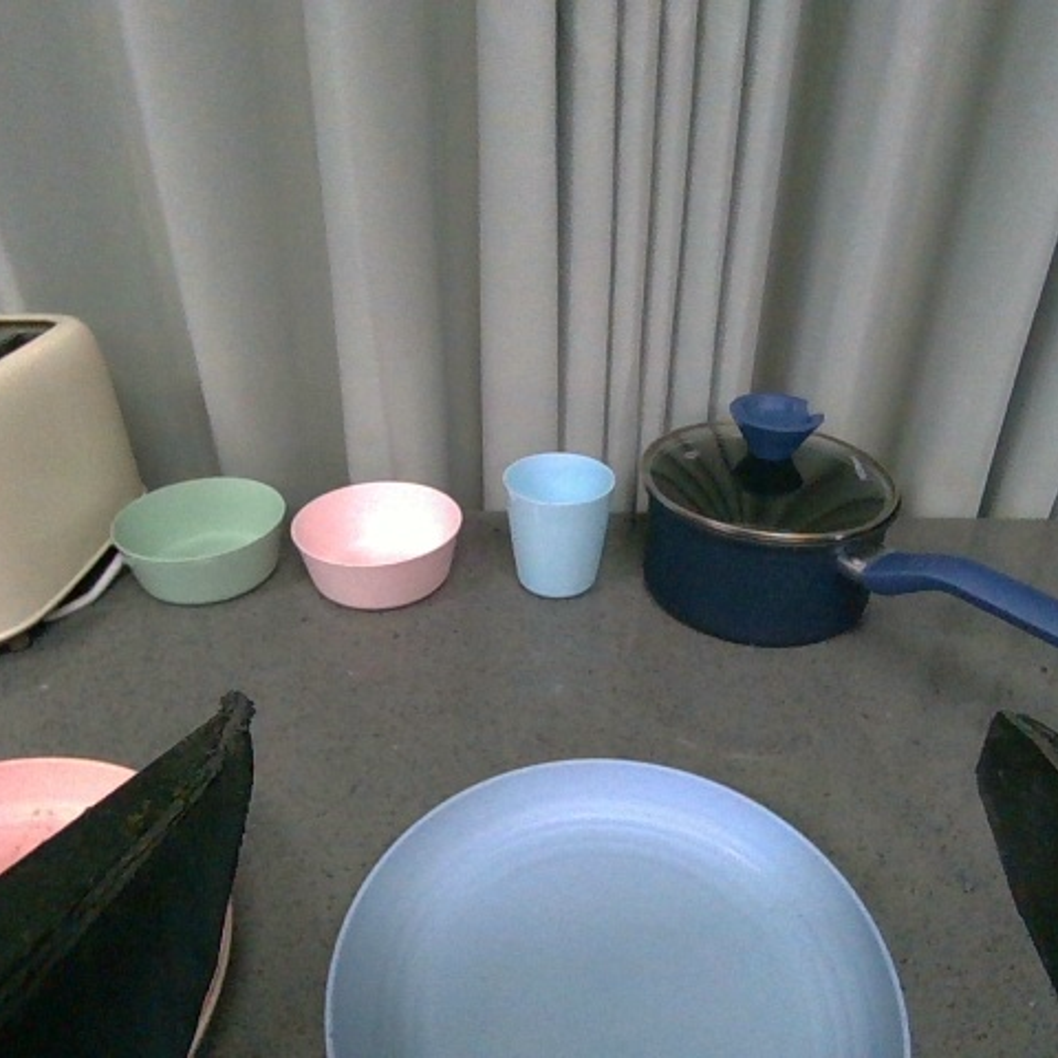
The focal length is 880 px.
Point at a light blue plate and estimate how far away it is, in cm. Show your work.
Pixel: (613, 909)
Endpoints: (351, 909), (865, 909)
Apparent span = 865 − 351 = 514 px
Actual span ≈ 21.4 cm
Depth = focal length × actual span / apparent span = 880 × 21.4 / 514 = 36.6 cm
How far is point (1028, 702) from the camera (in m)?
0.522
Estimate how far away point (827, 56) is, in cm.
56.4
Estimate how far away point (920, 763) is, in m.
0.479
